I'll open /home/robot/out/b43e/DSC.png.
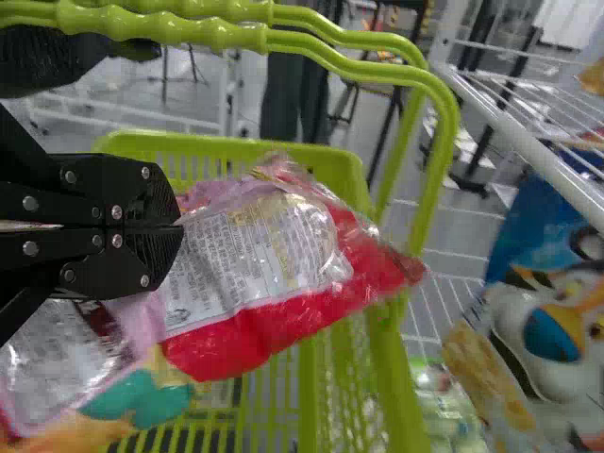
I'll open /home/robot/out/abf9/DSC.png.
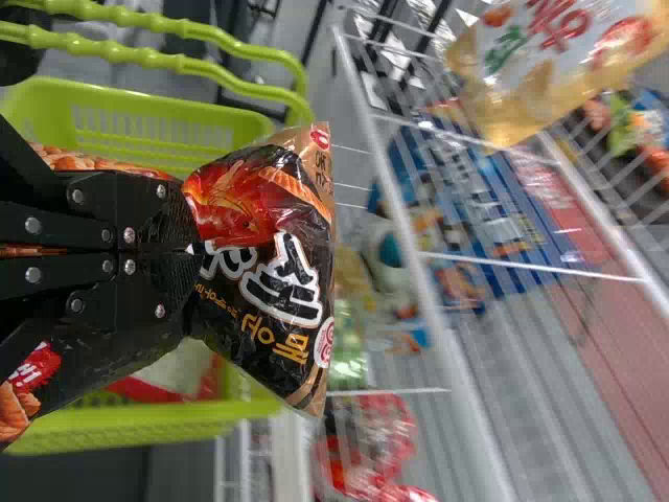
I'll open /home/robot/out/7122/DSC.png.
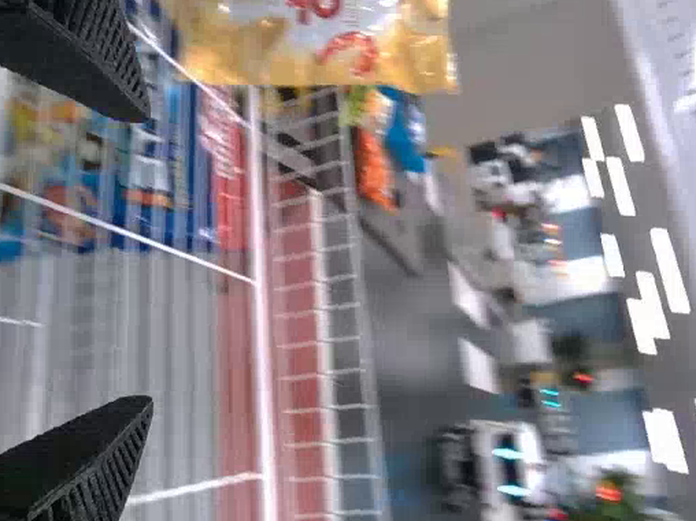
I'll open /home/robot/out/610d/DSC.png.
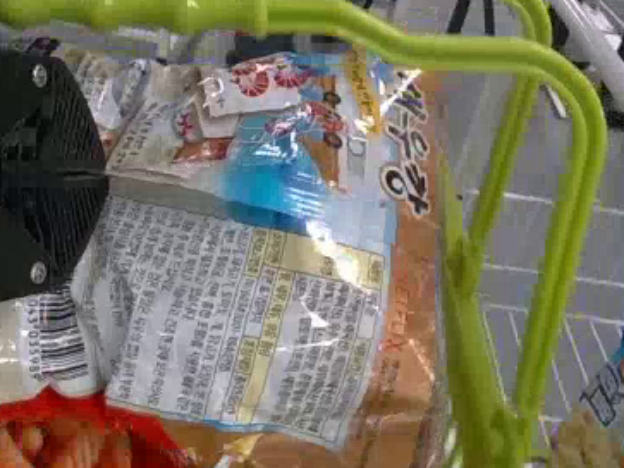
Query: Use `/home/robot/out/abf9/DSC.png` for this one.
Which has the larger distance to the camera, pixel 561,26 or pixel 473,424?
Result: Pixel 561,26, it's more distant.
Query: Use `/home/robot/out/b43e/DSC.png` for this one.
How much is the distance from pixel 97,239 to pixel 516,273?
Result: Around 0.369 meters, point to point.
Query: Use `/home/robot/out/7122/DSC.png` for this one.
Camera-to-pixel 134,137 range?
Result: 0.458 meters.
